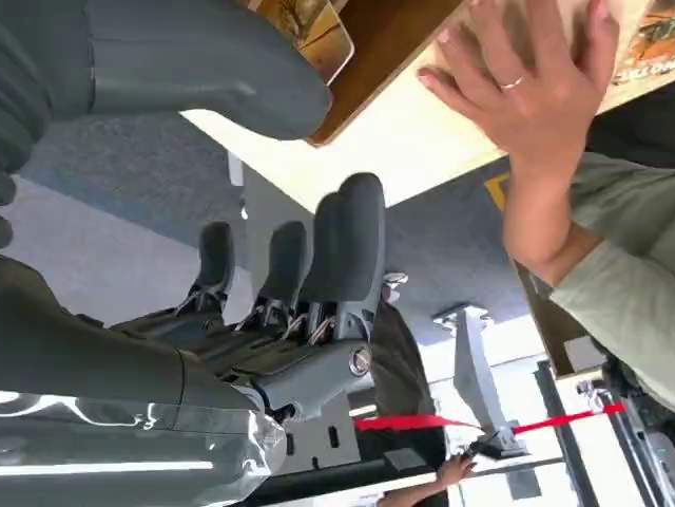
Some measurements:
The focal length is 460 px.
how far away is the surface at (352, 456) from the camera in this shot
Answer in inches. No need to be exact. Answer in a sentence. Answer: The depth of the surface at (352, 456) is 40in.
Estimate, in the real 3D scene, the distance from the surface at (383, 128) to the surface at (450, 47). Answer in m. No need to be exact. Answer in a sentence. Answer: Taking depth into account, the surface at (383, 128) and the surface at (450, 47) are 0.09m apart.
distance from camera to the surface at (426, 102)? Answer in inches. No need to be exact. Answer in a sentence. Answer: The surface at (426, 102) is at a depth of 15in.
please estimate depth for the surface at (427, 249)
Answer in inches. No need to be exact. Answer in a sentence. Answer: From the viewpoint of this photo, the surface at (427, 249) is 98in away.
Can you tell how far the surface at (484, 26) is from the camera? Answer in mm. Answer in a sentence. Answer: The surface at (484, 26) lies at roughly 316mm from the camera.
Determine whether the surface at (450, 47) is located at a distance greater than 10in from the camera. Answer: Yes.
